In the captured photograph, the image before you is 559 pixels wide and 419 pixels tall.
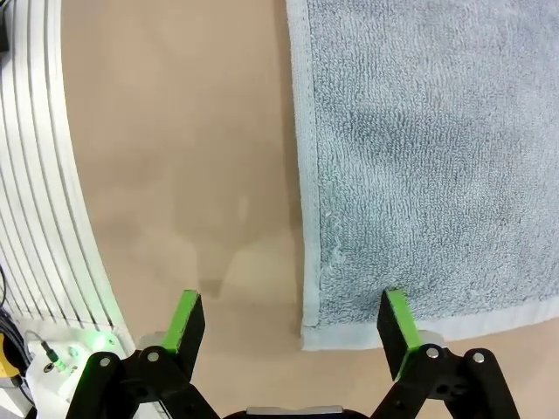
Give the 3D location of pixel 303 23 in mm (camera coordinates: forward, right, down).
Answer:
(105, 9, -73)

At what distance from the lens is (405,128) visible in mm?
117

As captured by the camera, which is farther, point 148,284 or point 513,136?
point 148,284

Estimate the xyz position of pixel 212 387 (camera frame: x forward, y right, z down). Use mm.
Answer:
(181, -44, 111)

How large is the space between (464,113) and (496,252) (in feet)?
0.240

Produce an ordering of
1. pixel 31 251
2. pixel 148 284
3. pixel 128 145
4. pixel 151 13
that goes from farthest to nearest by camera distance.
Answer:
pixel 31 251 > pixel 148 284 > pixel 128 145 > pixel 151 13

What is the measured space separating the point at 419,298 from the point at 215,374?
12.7 cm

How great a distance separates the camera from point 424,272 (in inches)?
5.51

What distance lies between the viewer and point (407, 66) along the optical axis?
10.9 centimetres

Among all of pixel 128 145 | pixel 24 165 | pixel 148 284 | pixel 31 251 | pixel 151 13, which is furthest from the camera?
pixel 31 251

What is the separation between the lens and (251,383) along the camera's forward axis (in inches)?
6.95

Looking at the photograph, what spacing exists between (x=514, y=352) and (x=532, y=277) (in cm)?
6.4

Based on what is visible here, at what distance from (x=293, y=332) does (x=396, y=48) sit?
0.142 m

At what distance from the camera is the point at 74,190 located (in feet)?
0.942

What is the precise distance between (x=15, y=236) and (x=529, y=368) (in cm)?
57.6

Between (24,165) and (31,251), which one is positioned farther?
(31,251)

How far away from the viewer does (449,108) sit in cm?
11.2

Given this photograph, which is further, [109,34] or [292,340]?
[292,340]

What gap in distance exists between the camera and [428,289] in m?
0.143

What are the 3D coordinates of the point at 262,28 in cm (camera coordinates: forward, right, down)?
(10.7, -0.7, -7.2)

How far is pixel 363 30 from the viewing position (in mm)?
105

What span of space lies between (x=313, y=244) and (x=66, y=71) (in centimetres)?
14.4

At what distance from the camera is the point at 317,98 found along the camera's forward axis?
116mm
